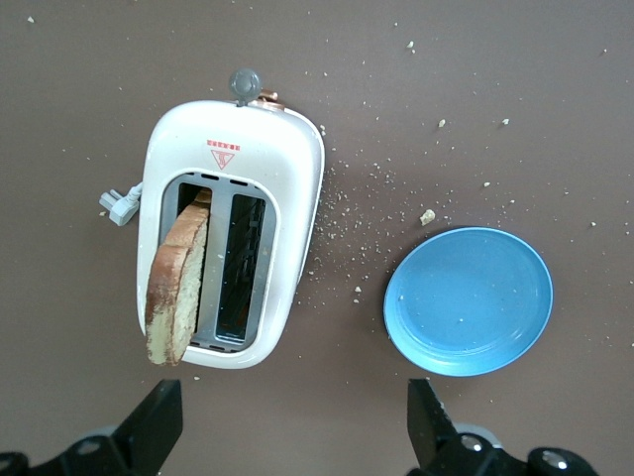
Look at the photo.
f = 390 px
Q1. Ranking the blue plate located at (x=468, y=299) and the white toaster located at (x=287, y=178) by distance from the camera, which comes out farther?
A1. the blue plate

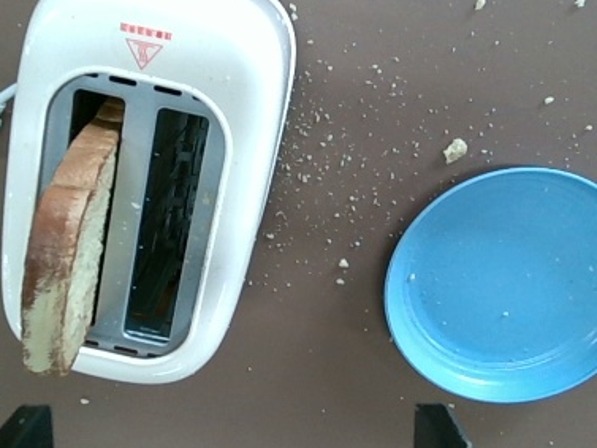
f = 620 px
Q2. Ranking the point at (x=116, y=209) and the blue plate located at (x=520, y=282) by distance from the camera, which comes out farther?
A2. the blue plate located at (x=520, y=282)

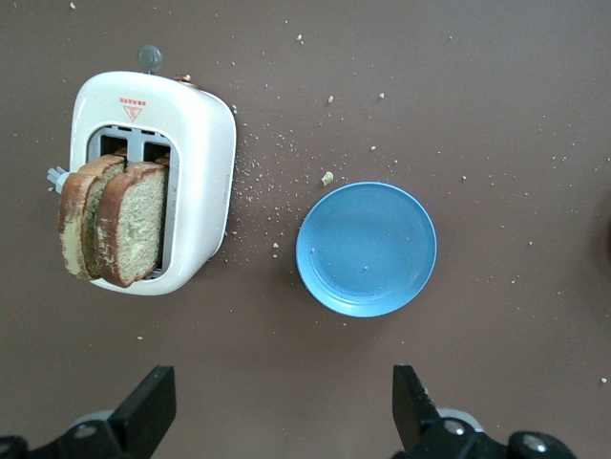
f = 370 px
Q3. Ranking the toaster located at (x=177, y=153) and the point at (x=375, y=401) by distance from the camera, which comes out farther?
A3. the point at (x=375, y=401)

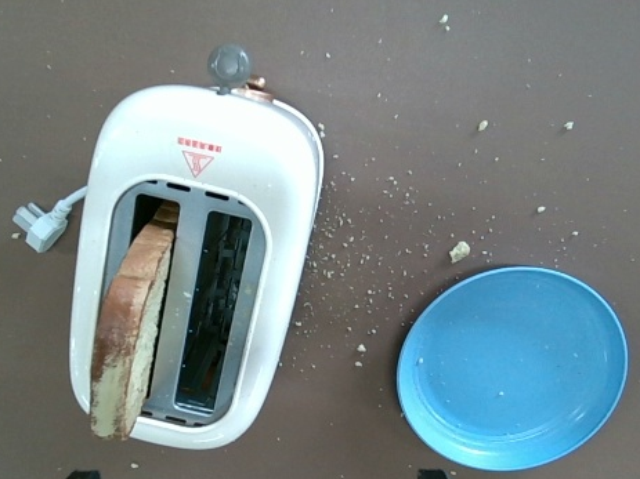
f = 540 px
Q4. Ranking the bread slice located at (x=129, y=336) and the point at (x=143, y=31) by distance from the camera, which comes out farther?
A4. the point at (x=143, y=31)

